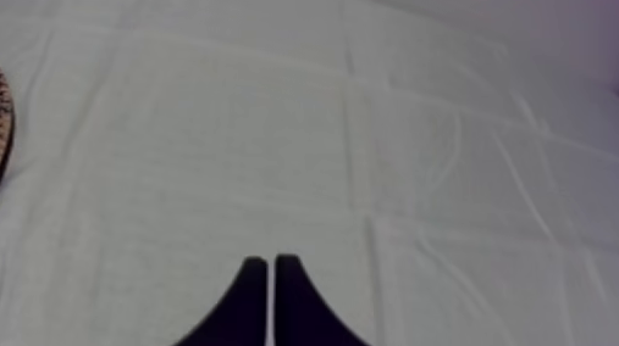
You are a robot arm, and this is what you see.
(1) Tell me the distance from the camera to the surface at <359, 155>. I need it in mm.
Solution: Depth: 402 millimetres.
(2) What's the depth to the surface at <313, 73>? I need it in mm.
Solution: 466 millimetres or so.
(3) What is the depth value of the surface at <508, 325>? I need it in mm.
Solution: The surface at <508, 325> sits about 318 millimetres away.
(4) Which one is less deep in the scene, the surface at <233, 196> or the surface at <488, 200>?
Solution: The closer one is the surface at <233, 196>.
(5) At what distance from the camera does the surface at <175, 133> appear? I need it in mm.
Solution: Approximately 367 millimetres.
(6) Estimate the real-world distance between the surface at <233, 196> and the surface at <359, 155>. I need it in mm.
Solution: 121 millimetres or so.
(7) Compute the depth of the surface at <463, 219> in camera coordinates. I need it in mm.
Solution: Somewhere near 383 millimetres.
(8) Any idea how far the surface at <508, 325> is from the surface at <175, 133>? I need it in mm.
Solution: Straight line: 298 millimetres.
